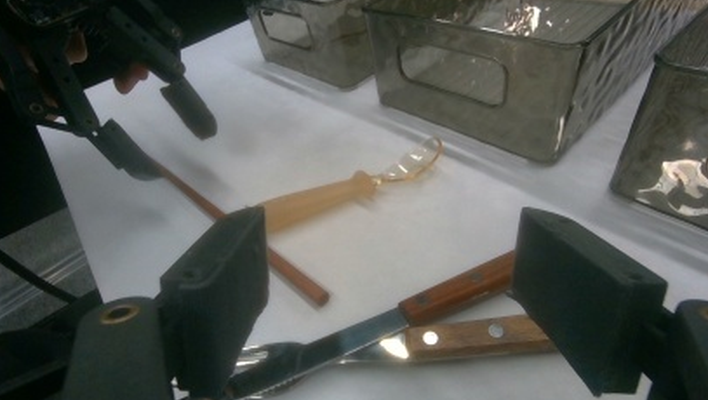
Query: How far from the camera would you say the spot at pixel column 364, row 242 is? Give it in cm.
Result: 21.5 cm.
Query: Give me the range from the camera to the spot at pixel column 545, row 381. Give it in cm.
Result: 14.8 cm.
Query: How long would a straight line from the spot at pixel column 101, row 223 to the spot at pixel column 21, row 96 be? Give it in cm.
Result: 11.0 cm.
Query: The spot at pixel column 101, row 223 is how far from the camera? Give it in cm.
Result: 27.1 cm.
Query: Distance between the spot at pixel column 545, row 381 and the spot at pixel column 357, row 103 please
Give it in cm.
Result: 24.6 cm.
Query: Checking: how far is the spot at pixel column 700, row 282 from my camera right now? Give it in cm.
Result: 16.4 cm.
